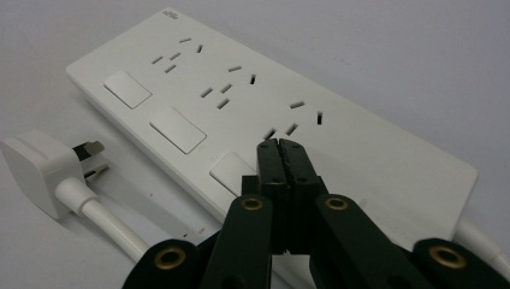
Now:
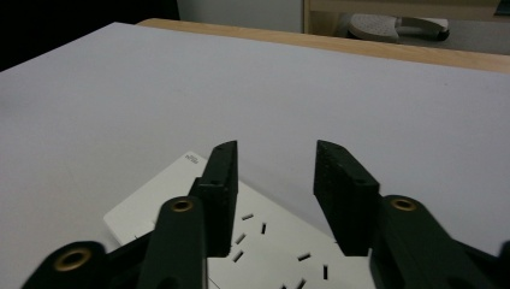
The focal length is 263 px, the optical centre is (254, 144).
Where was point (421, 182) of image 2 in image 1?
[425, 55]
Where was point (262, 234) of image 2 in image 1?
[251, 84]
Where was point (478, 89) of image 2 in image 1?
out of view
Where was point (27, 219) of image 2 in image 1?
out of view
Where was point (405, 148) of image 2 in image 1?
[413, 24]
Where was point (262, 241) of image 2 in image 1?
[251, 90]
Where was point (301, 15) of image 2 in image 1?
out of view
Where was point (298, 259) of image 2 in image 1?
[291, 107]
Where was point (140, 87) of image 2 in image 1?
out of view
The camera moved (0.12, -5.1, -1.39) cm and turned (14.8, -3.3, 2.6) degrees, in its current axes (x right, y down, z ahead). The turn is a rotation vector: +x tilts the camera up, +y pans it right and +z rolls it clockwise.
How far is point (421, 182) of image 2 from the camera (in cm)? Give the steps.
In image 1: (425, 55)
Lens distortion: small
Without the rotation = (425, 55) rotated by (-14.8, 3.3, -2.6) degrees = (434, 116)
Disparity in y = 116 − 182 = -66 px
Pixels from centre = 116 − 144 = -28 px
Depth = (focal length × move down − pixels from centre × move ahead) ÷ disparity = (263 × (-5.1) − (-28) × (-1.39)) ÷ (-66) = (-1341.3 − 38.92) ÷ (-66) = -1380.22 ÷ (-66) = 20.9 cm
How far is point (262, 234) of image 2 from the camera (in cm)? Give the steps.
In image 1: (251, 84)
Lens distortion: small
Without the rotation = (251, 84) rotated by (-14.8, 3.3, -2.6) degrees = (265, 153)
Disparity in y = 153 − 234 = -81 px
Pixels from centre = 153 − 144 = 9 px
Depth = (focal length × move down − pixels from centre × move ahead) ÷ disparity = (263 × (-5.1) − 9 × (-1.39)) ÷ (-81) = (-1341.3 − (-12.51)) ÷ (-81) = -1328.79 ÷ (-81) = 16.4 cm
